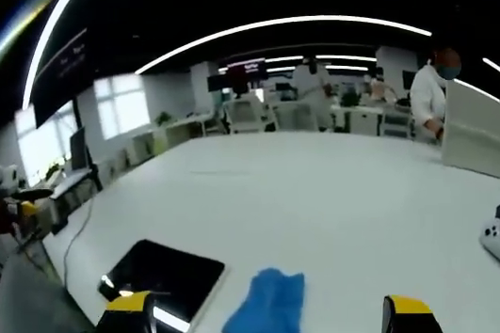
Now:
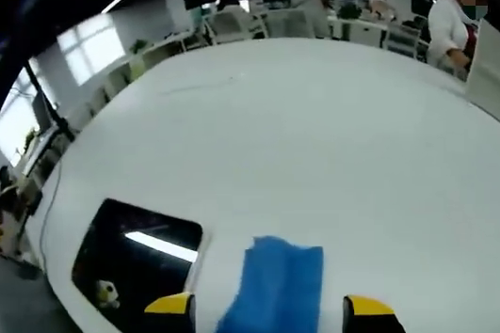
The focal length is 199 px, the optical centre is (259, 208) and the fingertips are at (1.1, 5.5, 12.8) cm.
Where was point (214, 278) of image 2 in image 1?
[228, 295]
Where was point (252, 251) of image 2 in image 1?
[257, 278]
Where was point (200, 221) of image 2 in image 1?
[222, 260]
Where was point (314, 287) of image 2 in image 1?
[298, 300]
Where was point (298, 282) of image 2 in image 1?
[286, 295]
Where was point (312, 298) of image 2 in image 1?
[295, 305]
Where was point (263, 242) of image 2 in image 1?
[265, 271]
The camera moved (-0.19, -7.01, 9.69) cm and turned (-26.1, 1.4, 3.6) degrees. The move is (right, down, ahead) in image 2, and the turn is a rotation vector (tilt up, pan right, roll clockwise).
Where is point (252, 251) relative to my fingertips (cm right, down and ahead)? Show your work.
Same point in image 1: (257, 278)
Lens distortion: small
Without the rotation = (257, 278) rotated by (26.1, -1.4, -3.6) degrees = (254, 185)
Shift in y = 185 - 251 = -66 px
Pixels from centre = 185 - 208 = -23 px
Depth = (focal length × move down - pixels from centre × move ahead) / shift = (199 × (-7.01) - (-23) × 9.69) / (-66) = (-1394.99 - (-222.87)) / (-66) = -1172.12 / (-66) = 17.8 cm
Right of the camera = (x - centre x) × depth / focal length = (252 - 259) × 17.8 / 199 = -0.6 cm
Down from the camera = (y - centre y) × depth / focal length = (251 - 208) × 17.8 / 199 = 3.8 cm
From the fingertips = (right, down, depth) - fingertips = (-0.6, 3.8, 17.8) - (1.1, 5.5, 12.8) = (-1.7, -1.7, 5.0) cm
Is that point where the fingertips would close? no
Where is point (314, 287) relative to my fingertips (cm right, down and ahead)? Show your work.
Same point in image 1: (298, 300)
Lens distortion: small
Without the rotation = (298, 300) rotated by (26.1, -1.4, -3.6) degrees = (292, 201)
Shift in y = 201 - 287 = -86 px
Pixels from centre = 201 - 208 = -7 px
Depth = (focal length × move down - pixels from centre × move ahead) / shift = (199 × (-7.01) - (-7) × 9.69) / (-86) = (-1394.99 - (-67.83)) / (-86) = -1327.16 / (-86) = 15.4 cm
Right of the camera ≈ 4.6 cm
Down from the camera ≈ 6.6 cm
From the fingertips = (right, down, depth) - fingertips = (4.6, 6.6, 15.4) - (1.1, 5.5, 12.8) = (3.5, 1.1, 2.6) cm
Is that point where the fingertips would close? no
